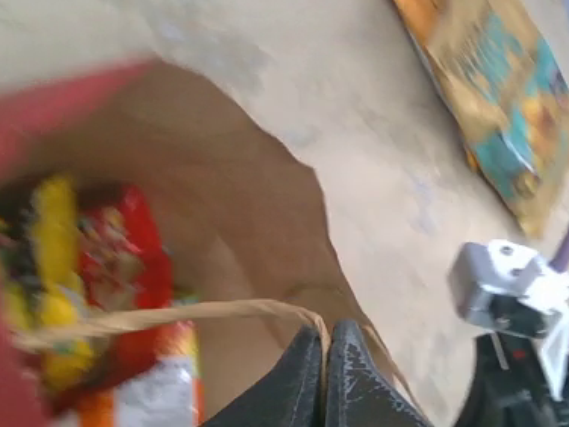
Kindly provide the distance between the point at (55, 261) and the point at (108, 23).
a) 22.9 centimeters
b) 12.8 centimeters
a
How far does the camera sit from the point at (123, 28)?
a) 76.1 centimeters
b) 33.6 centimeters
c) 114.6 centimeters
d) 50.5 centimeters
d
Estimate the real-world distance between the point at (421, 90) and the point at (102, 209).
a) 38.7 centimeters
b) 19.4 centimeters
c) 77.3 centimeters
a
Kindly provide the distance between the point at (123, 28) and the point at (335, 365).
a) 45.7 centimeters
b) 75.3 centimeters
a
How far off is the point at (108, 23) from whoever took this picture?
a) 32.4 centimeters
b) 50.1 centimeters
b
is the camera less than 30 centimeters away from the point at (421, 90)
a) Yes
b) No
b
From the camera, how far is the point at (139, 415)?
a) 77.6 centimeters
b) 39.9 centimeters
b
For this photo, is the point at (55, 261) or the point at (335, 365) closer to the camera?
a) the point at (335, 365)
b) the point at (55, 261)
a
